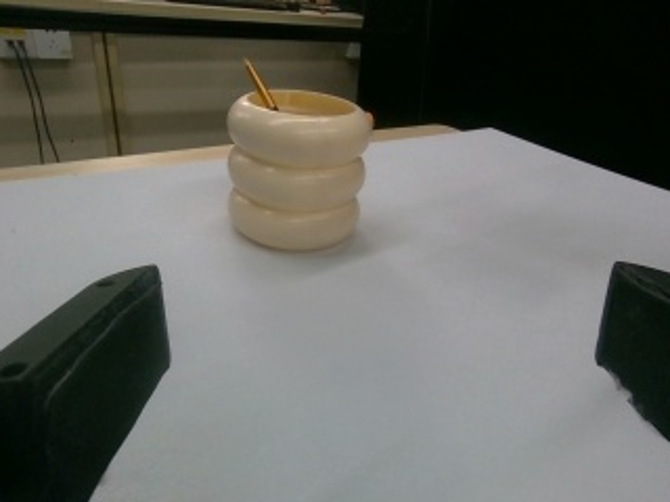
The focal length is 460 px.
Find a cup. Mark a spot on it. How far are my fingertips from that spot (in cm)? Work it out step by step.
Where the fingertips would meet: pixel (376, 281), depth ≈ 11.4 cm
Cup: pixel (302, 141), depth ≈ 28.8 cm
Ahead = object depth - fingertip depth = 28.8 - 11.4 = 17.4 cm
Right of the fingertips ≈ -3.2 cm
Down from the fingertips ≈ -7.7 cm
Total distance = √(ahead² + right² + down²) = √(17.4² + (-3.2)² + (-7.7)²) = 19.3 cm
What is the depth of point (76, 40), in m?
1.240
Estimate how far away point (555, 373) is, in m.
0.253
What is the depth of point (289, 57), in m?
1.676
